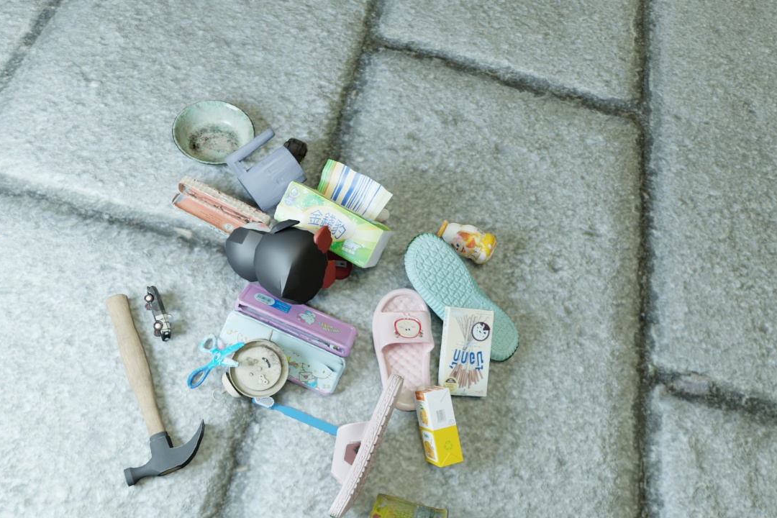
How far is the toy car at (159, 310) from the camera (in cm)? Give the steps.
Opposite edges: (149, 286), (167, 340)
Physical size across the line of sight: about 9.6 cm
Size in the image = sqrt((167 - 149)^2 + (340 - 286)^2) = 57 px
Focal length: about 660 px
Distance from the camera = focal length * physical size / size in the image = 660 * 9.6 / 57 = 111.2 cm
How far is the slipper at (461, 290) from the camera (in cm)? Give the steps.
Opposite edges: (411, 240), (508, 359)
Physical size across the line of sight: about 27.7 cm
Size in the image = sqrt((508 - 411)^2 + (359 - 240)^2) = 154 px
Distance from the camera = focal length * physical size / size in the image = 660 * 27.7 / 154 = 118.7 cm
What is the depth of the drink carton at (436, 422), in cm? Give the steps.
Opposite edges: (429, 387), (445, 466)
Physical size across the line of sight: about 12.9 cm
Size in the image = sqrt((445 - 429)^2 + (466 - 387)^2) = 81 px
Distance from the camera = focal length * physical size / size in the image = 660 * 12.9 / 81 = 105.1 cm
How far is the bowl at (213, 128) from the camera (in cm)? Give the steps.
Opposite edges: (171, 132), (254, 132)
Physical size across the line of sight: about 16.2 cm
Size in the image = 254 - 171 = 83 px
Distance from the camera = focal length * physical size / size in the image = 660 * 16.2 / 83 = 128.8 cm
